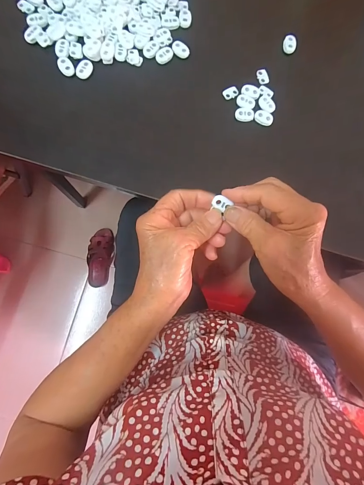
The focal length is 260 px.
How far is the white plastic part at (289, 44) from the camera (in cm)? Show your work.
Opposite edges: (289, 34), (289, 54)
Physical span: about 2.6 cm
Span in pixels = 54 - 34 = 20 px
Distance = focal length * physical span / span in pixels = 260 * 2.6 / 20 = 33.8 cm
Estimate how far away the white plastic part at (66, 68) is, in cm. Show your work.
Opposite edges: (59, 57), (72, 76)
Physical span: about 2.6 cm
Span in pixels = sqrt((72 - 59)^2 + (76 - 57)^2) = 23 px
Distance = focal length * physical span / span in pixels = 260 * 2.6 / 23 = 29.4 cm
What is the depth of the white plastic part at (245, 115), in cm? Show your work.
Opposite edges: (234, 114), (254, 114)
Physical span: about 2.4 cm
Span in pixels = 254 - 234 = 20 px
Distance = focal length * physical span / span in pixels = 260 * 2.4 / 20 = 31.2 cm
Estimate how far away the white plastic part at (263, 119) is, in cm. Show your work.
Opposite edges: (254, 118), (273, 118)
Physical span: about 2.3 cm
Span in pixels = 273 - 254 = 19 px
Distance = focal length * physical span / span in pixels = 260 * 2.3 / 19 = 31.5 cm
